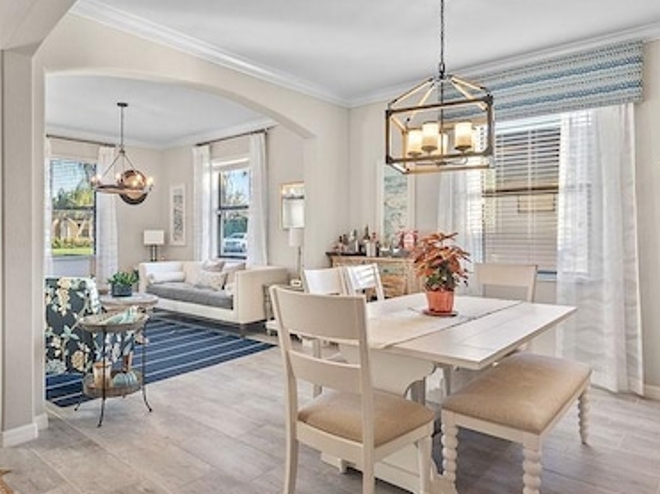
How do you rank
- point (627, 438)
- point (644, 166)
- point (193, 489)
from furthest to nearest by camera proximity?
point (644, 166) → point (627, 438) → point (193, 489)

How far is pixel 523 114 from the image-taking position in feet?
14.9

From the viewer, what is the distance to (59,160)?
21.2ft

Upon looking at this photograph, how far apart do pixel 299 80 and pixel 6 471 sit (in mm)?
4039

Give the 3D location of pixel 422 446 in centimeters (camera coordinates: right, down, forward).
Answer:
(37, 86, 225)

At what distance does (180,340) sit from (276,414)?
2.36 m

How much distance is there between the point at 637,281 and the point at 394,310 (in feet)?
7.20

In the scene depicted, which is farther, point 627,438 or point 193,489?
point 627,438

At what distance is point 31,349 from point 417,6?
3.33 metres

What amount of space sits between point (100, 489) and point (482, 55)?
14.3 feet

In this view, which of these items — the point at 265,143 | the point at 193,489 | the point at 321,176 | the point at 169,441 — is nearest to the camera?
the point at 193,489

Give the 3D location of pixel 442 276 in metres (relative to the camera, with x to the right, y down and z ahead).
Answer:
(0.61, 0.16, 2.98)

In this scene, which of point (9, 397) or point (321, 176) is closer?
point (9, 397)

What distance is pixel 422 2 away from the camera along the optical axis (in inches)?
133

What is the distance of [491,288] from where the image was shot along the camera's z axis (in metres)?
4.28

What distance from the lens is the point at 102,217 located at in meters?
6.95

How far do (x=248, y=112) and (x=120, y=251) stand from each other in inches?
124

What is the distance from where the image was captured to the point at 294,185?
6302mm

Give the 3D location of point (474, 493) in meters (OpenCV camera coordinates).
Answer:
(0.64, 1.14, 2.49)

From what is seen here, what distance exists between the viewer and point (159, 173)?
310 inches

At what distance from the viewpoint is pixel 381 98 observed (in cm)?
538

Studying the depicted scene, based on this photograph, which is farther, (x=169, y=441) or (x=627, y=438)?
(x=627, y=438)

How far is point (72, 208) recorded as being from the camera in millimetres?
6746
